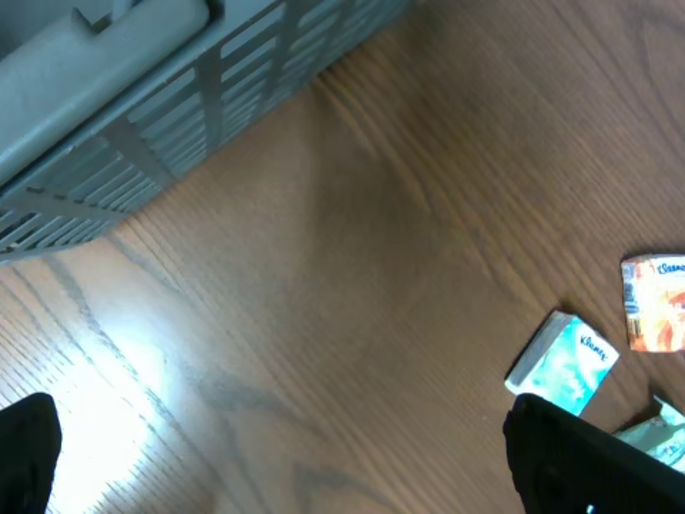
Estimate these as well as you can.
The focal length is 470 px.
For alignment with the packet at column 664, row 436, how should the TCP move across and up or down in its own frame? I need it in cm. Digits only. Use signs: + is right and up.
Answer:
[29.9, -20.9]
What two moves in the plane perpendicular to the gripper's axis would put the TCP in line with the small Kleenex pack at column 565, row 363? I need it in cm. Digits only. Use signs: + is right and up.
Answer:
[21.6, -15.2]
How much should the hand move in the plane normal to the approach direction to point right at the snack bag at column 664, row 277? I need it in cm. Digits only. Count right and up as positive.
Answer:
[29.7, -9.7]
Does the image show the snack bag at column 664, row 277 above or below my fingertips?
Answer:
above
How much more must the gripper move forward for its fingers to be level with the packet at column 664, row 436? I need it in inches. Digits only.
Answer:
7.5
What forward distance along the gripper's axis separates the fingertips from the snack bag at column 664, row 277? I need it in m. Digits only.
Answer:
0.241
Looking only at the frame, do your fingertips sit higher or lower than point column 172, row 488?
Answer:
higher
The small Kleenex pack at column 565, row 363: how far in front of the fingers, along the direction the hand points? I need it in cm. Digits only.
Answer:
20.6
